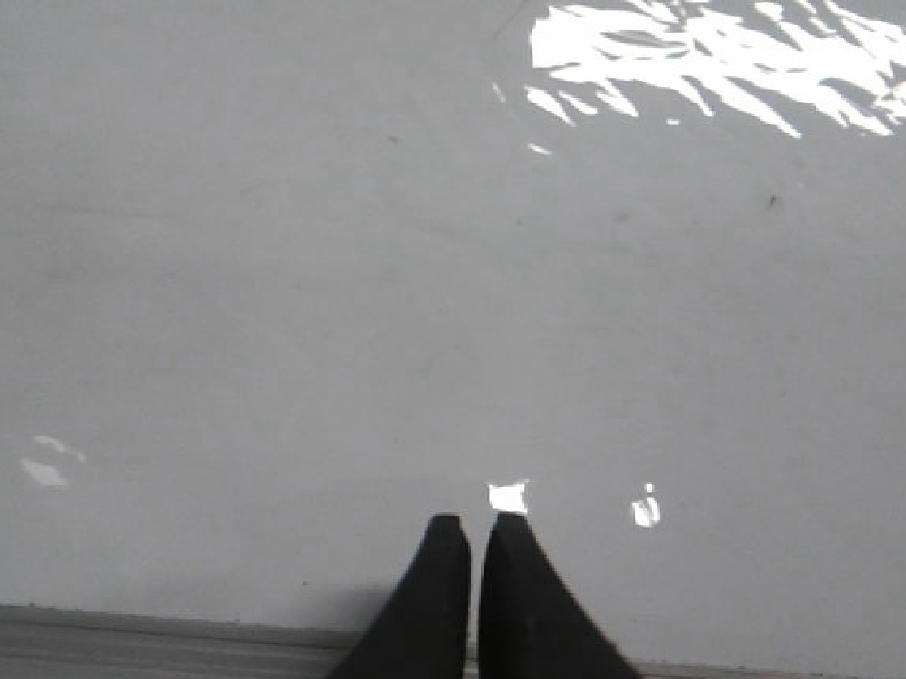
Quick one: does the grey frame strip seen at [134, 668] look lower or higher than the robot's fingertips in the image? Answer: lower
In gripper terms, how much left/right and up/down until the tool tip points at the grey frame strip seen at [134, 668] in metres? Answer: left by 0.066 metres, down by 0.038 metres
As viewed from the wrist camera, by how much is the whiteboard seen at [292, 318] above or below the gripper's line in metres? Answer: up by 0.022 metres
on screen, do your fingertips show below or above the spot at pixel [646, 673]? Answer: above
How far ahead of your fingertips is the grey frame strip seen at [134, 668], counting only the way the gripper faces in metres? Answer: around 0.023 metres
